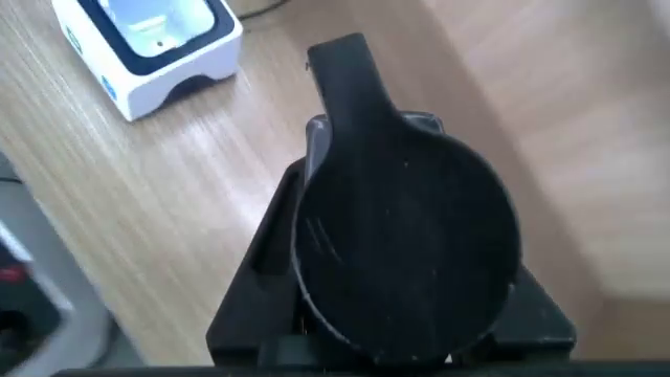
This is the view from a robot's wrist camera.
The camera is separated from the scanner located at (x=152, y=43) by 254 millimeters.
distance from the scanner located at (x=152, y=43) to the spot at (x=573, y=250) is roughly 536 millimeters
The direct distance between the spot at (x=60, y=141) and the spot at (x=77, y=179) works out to 33 millimeters.
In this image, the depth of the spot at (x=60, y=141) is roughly 269 millimeters.
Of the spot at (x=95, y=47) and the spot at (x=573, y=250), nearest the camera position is the spot at (x=95, y=47).
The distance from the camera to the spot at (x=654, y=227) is 370 millimeters.
